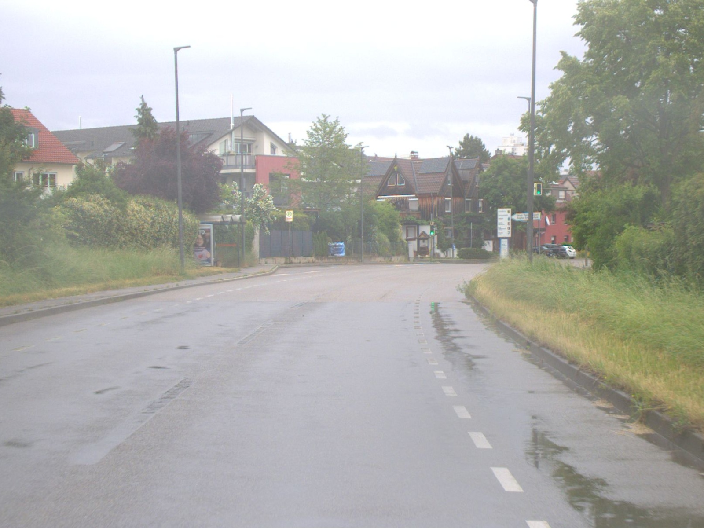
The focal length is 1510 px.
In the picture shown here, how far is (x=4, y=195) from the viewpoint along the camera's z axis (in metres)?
40.0

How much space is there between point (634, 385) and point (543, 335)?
25.7ft

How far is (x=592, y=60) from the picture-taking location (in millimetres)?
51909

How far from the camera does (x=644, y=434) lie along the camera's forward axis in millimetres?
12424

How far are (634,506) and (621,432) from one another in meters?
3.48

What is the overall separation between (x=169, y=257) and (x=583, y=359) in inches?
1491

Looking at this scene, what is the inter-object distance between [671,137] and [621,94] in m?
2.32

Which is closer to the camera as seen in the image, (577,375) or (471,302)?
(577,375)

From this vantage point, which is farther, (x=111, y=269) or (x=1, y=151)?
(x=111, y=269)

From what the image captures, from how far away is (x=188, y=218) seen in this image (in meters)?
66.9

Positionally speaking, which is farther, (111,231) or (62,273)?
(111,231)

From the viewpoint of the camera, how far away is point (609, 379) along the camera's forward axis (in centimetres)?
1555

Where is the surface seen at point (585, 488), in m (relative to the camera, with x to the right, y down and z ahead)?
(1.45, 1.39, 9.40)

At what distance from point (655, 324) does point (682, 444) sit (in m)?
6.46

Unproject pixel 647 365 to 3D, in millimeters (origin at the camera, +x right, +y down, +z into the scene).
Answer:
(3023, 1036, 15468)

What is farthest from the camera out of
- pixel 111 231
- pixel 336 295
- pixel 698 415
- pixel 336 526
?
pixel 111 231

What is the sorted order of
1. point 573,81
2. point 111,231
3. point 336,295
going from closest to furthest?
point 336,295 < point 573,81 < point 111,231

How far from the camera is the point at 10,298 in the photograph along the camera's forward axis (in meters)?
30.9

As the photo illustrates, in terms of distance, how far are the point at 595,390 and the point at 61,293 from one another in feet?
68.2

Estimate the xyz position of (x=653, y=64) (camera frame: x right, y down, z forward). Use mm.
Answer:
(10250, -6759, 51444)

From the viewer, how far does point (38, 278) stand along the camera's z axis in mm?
36481

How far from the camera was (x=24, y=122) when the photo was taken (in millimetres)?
43462

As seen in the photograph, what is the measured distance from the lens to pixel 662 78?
165ft
